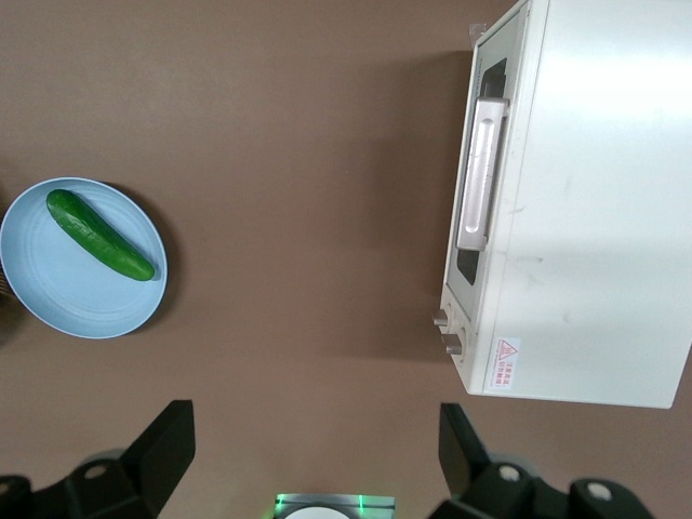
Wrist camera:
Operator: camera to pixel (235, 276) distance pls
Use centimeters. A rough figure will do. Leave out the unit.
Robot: 59
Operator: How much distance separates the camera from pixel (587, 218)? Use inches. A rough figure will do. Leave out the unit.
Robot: 14
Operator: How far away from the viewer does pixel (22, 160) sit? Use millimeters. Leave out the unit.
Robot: 548
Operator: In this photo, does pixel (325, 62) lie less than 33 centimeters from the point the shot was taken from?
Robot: No.
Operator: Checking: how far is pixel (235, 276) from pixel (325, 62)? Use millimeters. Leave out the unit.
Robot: 309
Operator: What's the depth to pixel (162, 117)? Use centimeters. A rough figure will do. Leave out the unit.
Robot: 53
